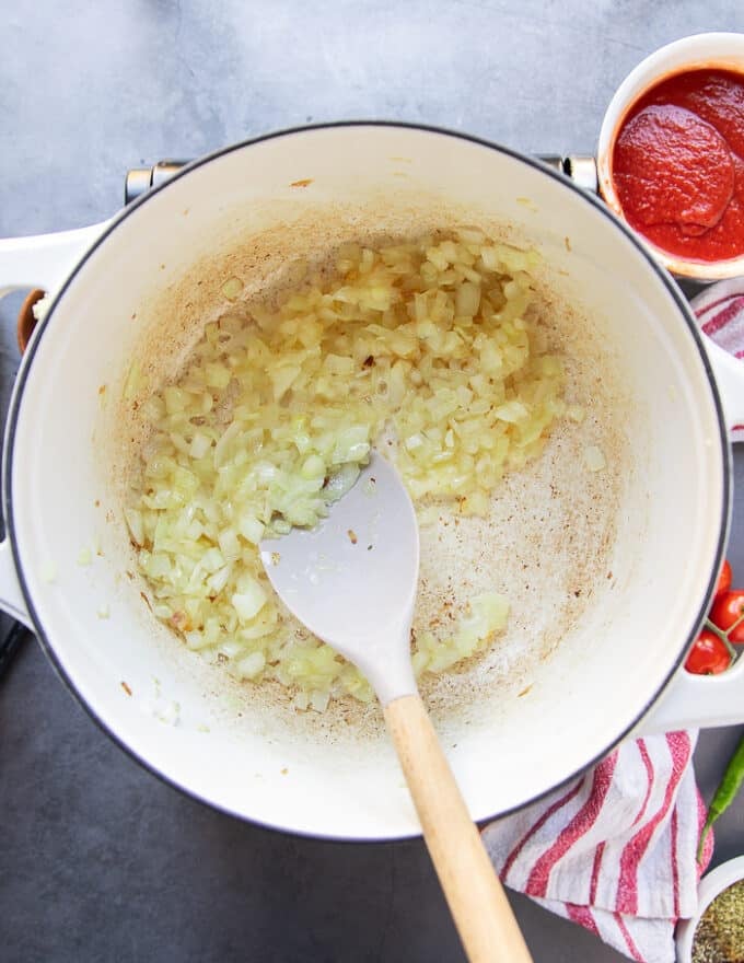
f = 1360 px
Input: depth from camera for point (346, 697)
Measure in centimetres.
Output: Approximately 51.8 cm
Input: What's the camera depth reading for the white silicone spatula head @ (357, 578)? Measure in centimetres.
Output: Approximately 49.8 cm
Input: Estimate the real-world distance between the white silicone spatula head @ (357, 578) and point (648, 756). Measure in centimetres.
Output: Approximately 13.9 cm
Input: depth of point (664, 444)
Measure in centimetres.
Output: Approximately 47.4 cm
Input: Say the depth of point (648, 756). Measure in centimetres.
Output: Approximately 53.2 cm
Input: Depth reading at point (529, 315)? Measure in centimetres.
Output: Approximately 52.3 cm
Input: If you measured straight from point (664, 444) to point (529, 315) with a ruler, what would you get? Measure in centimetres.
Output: Approximately 8.2 cm
